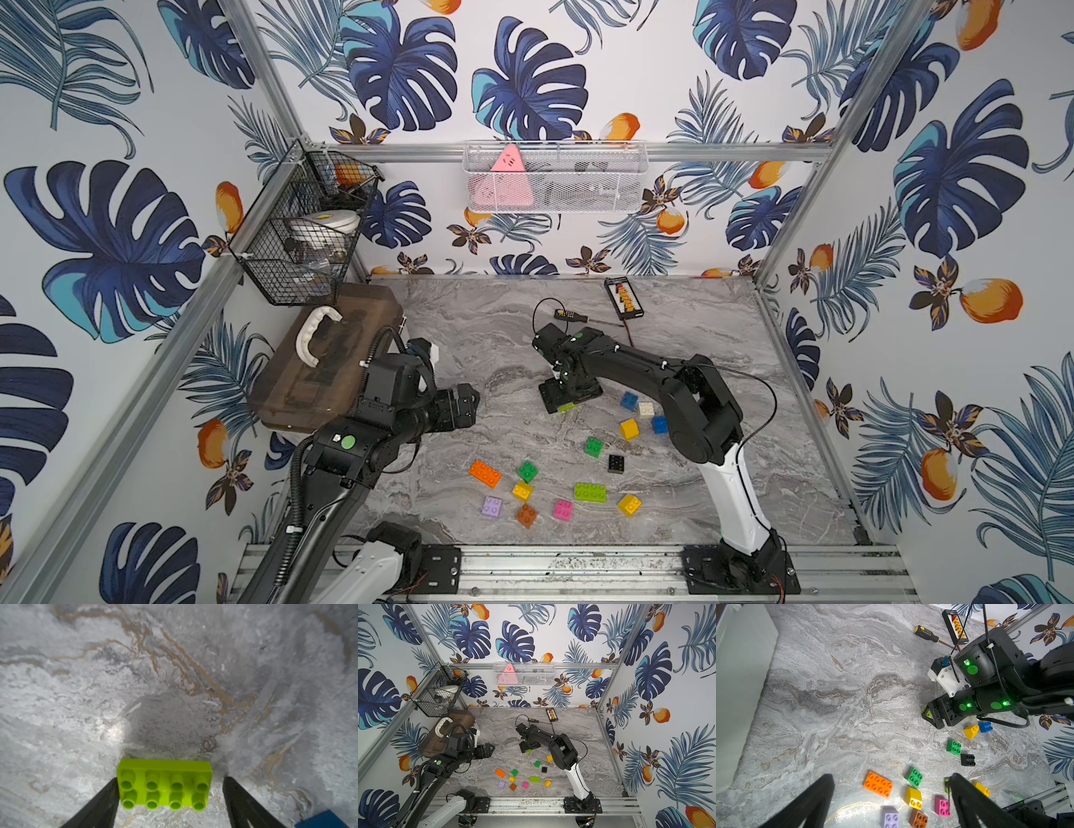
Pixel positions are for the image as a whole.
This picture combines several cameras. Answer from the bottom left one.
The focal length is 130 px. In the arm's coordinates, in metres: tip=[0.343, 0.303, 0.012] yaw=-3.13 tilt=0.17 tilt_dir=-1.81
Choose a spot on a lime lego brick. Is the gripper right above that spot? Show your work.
Lime lego brick: pixel (164, 784)
Going straight down, the gripper lands at: (174, 785)
Error right in the image ≈ -0.007 m
Error up in the image ≈ 0.009 m
Image right, in the arm's axes = (cos(yaw), sin(yaw)) = (cos(-3.13), sin(-3.13)) = (-1.000, -0.012)
Image up, in the arm's axes = (-sin(yaw), cos(yaw)) = (0.012, -1.000)
Move = error right × image right + error up × image up = -0.007 × (-1.000, -0.012) + 0.009 × (0.012, -1.000) = (0.007, -0.009) m
New position = tip + move = (0.343, 0.303) + (0.007, -0.009) = (0.350, 0.294) m
Distance to move = √(0.007² + (-0.009)²) = 0.011 m
Lined up (within 0.02 m)? 0.011 < 0.02, so yes
